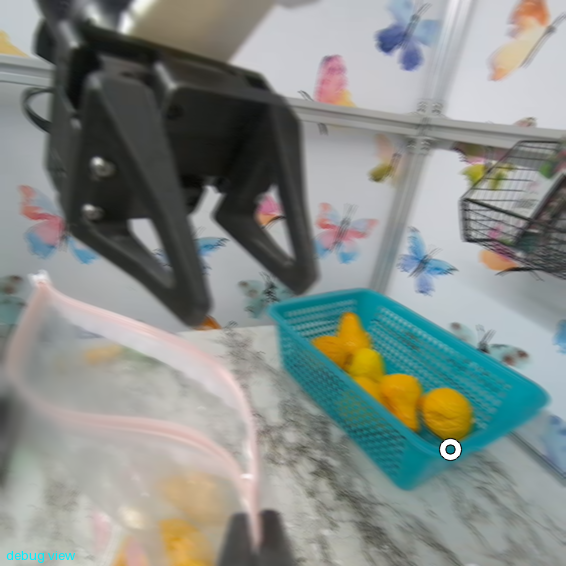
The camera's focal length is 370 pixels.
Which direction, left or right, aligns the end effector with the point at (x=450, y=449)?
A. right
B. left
A. right
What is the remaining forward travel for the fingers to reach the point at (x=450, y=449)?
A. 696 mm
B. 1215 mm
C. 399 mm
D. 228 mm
D. 228 mm
